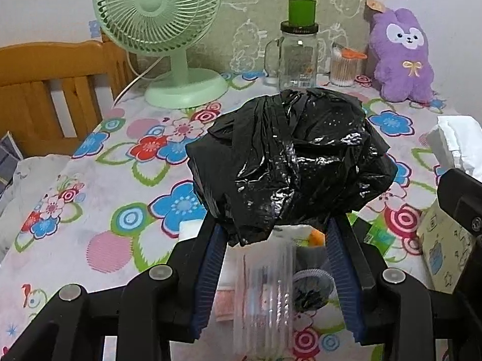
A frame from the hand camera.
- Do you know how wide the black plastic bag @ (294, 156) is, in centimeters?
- 6.2 cm.
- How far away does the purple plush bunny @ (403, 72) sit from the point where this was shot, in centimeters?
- 57.7 cm.
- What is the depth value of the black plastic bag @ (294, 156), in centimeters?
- 9.4 cm.
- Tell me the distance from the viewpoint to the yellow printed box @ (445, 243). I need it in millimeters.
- 233 mm.
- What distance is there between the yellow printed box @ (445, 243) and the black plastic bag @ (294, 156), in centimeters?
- 22.1 cm.
